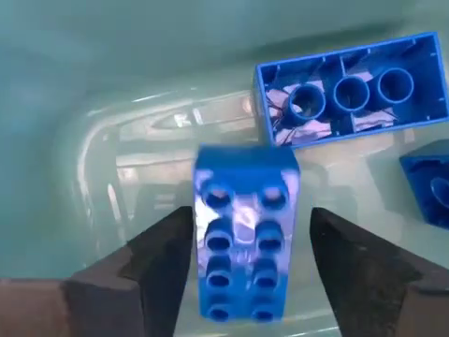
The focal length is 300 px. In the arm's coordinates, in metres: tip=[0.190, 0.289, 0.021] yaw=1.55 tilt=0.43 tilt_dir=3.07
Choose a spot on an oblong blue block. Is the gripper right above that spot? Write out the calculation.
Oblong blue block: at (244, 272)
Spot straight below the gripper: (251, 224)
Gap right in the picture ≈ -0.004 m
Gap up in the picture ≈ -0.013 m
Picture right, in the arm's axes = (cos(yaw), sin(yaw)) = (cos(1.55), sin(1.55)) = (0.021, 1.000)
Picture up, in the arm's axes = (-sin(yaw), cos(yaw)) = (-1.000, 0.021)
Move = gap right × picture right + gap up × picture up = -0.004 × (0.021, 1.000) + (-0.013) × (-1.000, 0.021) = (0.013, -0.004) m
Goal = tip + move = (0.190, 0.289) + (0.013, -0.004) = (0.203, 0.285) m
Length of the move = √(0.013² + (-0.004)²) = 0.014 m
Lined up (within 0.02 m)? 0.014 < 0.02, so yes
